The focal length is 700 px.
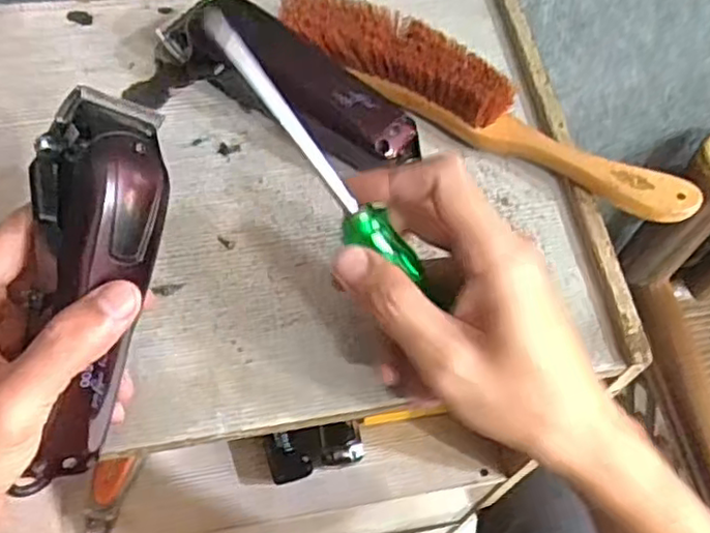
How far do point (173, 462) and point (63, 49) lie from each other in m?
0.34

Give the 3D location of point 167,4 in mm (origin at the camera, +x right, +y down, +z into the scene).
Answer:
(-122, -171, 464)

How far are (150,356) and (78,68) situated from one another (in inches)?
7.84

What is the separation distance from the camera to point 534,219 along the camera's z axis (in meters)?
0.40

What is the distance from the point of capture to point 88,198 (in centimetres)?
29.3

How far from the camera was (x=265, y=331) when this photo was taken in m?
0.36

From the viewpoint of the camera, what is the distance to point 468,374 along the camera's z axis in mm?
281

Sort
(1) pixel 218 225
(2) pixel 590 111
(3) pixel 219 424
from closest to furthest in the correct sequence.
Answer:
1. (3) pixel 219 424
2. (1) pixel 218 225
3. (2) pixel 590 111

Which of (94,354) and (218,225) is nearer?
(94,354)

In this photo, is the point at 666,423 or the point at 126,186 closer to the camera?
the point at 126,186

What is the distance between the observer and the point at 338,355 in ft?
1.17

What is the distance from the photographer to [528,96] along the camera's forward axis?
0.43m

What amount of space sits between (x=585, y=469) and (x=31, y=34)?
0.41 meters

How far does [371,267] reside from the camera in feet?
0.98

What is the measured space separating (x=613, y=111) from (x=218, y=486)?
532 mm

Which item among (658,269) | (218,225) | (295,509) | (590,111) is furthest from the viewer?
(658,269)

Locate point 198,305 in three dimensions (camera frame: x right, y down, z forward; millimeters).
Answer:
(-83, 21, 371)

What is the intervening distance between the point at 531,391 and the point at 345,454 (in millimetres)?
330

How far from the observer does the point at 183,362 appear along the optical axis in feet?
1.18

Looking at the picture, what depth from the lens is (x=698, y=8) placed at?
613mm

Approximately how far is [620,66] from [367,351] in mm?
459

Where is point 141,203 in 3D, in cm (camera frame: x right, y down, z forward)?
(-9.2, -2.7, 30.4)

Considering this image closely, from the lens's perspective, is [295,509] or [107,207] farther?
[295,509]
